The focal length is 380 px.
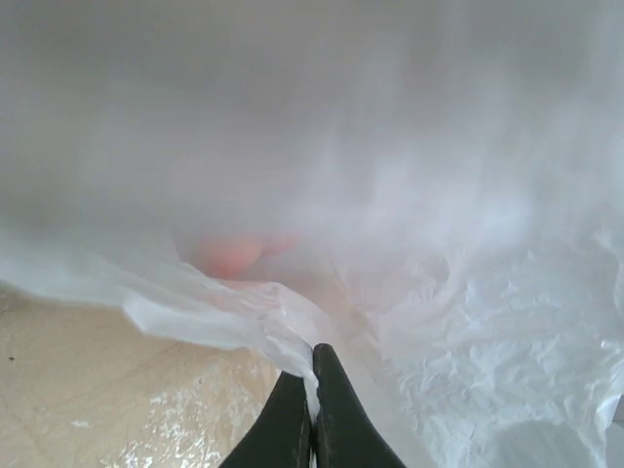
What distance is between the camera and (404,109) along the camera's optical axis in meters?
0.29

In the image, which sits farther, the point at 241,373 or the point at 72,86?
the point at 241,373

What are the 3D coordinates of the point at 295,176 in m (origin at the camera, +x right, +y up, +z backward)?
(-0.008, 0.038, -0.265)

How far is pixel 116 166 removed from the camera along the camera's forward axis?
22.0 cm

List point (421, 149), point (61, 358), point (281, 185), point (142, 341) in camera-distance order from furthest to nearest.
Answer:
point (421, 149) > point (281, 185) > point (142, 341) > point (61, 358)

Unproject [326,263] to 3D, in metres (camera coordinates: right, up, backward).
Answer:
(0.014, -0.024, -0.286)

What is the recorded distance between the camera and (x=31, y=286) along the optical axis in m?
0.20

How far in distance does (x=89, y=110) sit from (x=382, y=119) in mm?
193

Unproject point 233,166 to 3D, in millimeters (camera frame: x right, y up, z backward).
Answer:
(-49, 42, -247)

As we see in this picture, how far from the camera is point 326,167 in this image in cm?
27.2

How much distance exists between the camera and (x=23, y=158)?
19.8 cm

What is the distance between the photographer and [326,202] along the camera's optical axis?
277 mm

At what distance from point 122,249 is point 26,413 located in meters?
0.09

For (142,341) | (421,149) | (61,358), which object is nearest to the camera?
(61,358)

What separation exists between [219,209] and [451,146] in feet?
0.64

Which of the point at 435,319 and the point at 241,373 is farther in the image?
the point at 435,319

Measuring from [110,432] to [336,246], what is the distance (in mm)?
181

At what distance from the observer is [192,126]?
0.772ft

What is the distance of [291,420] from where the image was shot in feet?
0.20

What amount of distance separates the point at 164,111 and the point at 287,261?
12.7 cm

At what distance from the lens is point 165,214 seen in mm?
235

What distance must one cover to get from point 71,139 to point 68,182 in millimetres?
24

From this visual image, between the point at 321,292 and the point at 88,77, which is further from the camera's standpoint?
the point at 321,292
